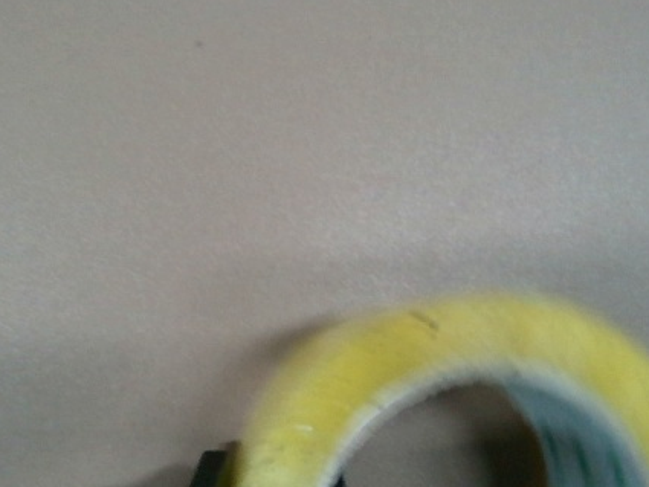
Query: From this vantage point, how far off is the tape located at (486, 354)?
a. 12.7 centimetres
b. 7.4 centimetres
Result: a
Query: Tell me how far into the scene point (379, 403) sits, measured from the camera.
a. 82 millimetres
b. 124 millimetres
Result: b
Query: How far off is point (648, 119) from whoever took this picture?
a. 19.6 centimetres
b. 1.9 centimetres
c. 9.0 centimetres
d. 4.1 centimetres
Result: a
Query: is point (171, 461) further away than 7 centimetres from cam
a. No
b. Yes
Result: b
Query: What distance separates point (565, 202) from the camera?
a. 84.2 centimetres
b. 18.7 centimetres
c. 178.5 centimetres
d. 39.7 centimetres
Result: b
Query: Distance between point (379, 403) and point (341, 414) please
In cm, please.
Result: 0.8 centimetres
